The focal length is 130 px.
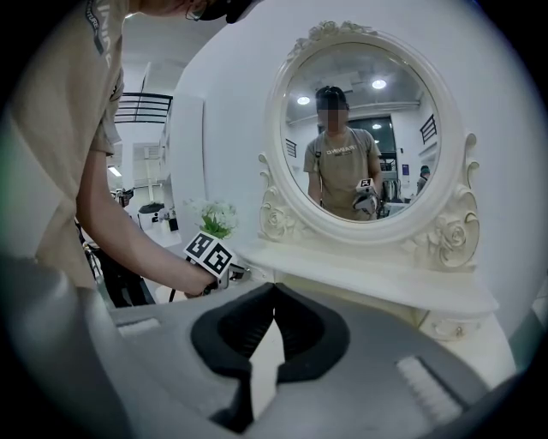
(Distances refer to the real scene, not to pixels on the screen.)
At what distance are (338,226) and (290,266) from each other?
0.163 metres

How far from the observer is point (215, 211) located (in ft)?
1.196

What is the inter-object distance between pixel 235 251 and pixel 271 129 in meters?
0.450

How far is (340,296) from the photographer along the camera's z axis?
0.302 metres

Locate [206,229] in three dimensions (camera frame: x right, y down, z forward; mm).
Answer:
(-230, 36, 411)

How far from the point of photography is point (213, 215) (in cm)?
37.6

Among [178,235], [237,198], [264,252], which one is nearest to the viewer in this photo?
[264,252]

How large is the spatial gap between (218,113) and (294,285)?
41.05 inches

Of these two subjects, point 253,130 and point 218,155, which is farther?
point 218,155

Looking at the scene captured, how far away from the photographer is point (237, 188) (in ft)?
2.136

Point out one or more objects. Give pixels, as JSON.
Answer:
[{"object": "oval mirror", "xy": [364, 129]}]

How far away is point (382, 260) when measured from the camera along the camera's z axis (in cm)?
26.5

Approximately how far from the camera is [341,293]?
0.303 m

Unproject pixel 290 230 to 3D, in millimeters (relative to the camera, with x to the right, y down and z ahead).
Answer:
(55, 38, 435)

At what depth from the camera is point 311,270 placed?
11.79 inches

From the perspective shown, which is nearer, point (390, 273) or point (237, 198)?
point (390, 273)

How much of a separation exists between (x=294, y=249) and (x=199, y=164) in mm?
967

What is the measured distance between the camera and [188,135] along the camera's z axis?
79.2cm
